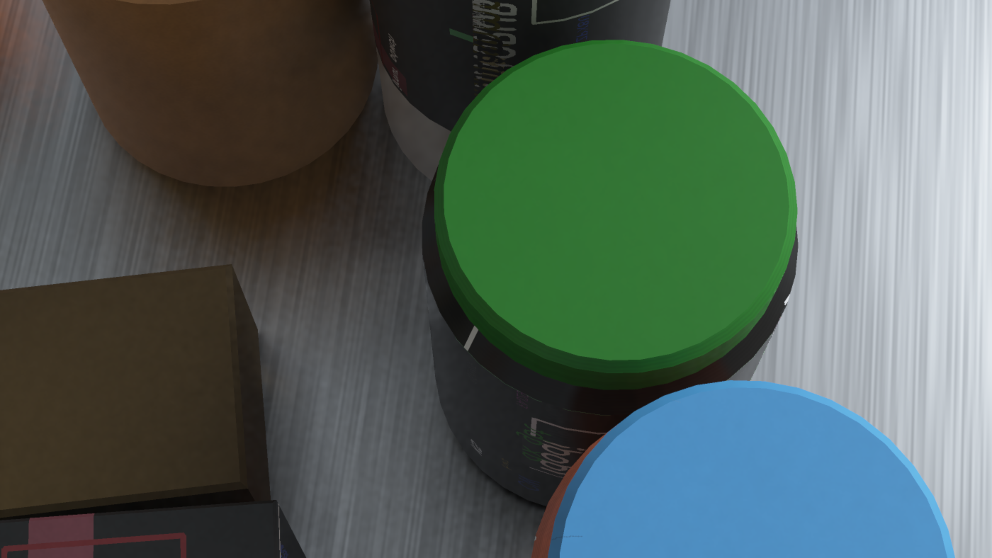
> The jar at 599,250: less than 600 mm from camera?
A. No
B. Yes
B. Yes
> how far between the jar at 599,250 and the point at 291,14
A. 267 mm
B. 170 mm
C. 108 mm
C. 108 mm
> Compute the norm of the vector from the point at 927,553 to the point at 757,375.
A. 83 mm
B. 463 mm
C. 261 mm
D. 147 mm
D. 147 mm
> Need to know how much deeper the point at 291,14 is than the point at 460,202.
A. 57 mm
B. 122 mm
A. 57 mm
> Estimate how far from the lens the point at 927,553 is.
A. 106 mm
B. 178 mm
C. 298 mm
C. 298 mm
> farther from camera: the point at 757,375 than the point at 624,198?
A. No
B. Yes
B. Yes
